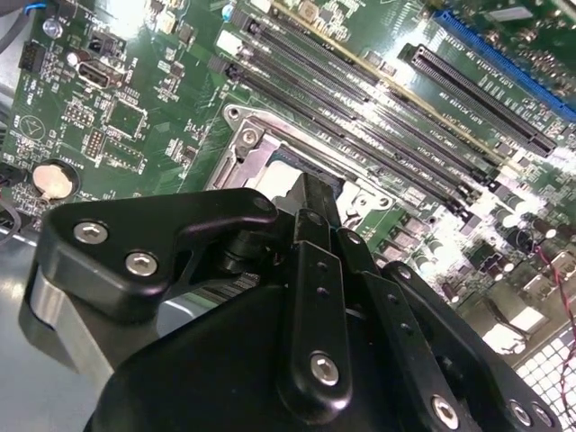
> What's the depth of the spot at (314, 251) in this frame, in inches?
3.8 in.
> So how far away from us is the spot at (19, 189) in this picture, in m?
0.197 m.
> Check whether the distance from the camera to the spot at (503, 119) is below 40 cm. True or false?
True.
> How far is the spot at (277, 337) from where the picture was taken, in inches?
2.9 in.
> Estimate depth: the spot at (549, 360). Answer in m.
0.198 m.
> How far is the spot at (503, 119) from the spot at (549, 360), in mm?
138 mm.
